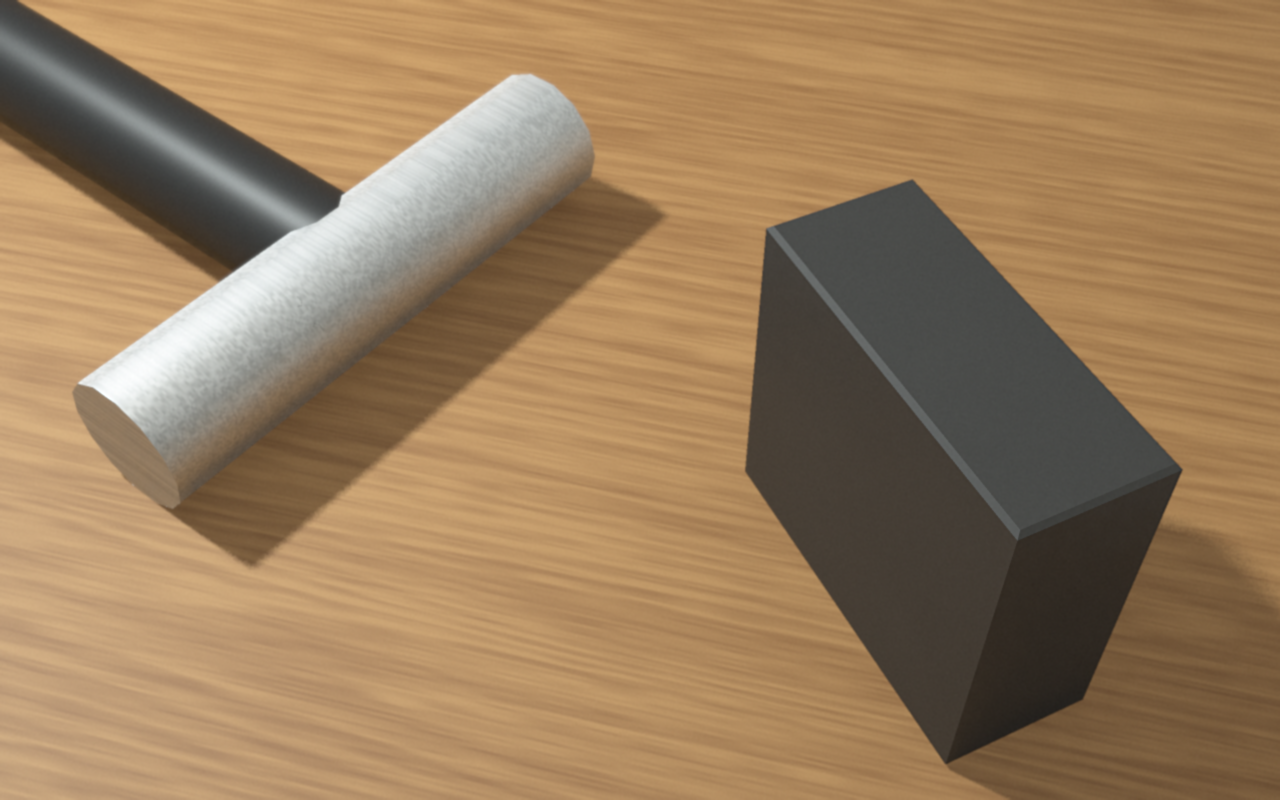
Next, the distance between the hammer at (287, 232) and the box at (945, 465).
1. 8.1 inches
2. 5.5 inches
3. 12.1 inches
2. 5.5 inches

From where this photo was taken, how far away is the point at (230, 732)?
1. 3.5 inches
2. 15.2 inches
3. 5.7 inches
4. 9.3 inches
4. 9.3 inches

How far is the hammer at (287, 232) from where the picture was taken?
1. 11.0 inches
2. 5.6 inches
1. 11.0 inches

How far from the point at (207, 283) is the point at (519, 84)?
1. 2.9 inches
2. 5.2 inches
1. 2.9 inches

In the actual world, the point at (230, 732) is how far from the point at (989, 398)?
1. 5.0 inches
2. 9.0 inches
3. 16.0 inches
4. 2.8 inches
1. 5.0 inches

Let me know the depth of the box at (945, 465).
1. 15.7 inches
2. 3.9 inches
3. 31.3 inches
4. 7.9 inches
4. 7.9 inches

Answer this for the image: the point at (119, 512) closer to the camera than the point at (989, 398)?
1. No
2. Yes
1. No

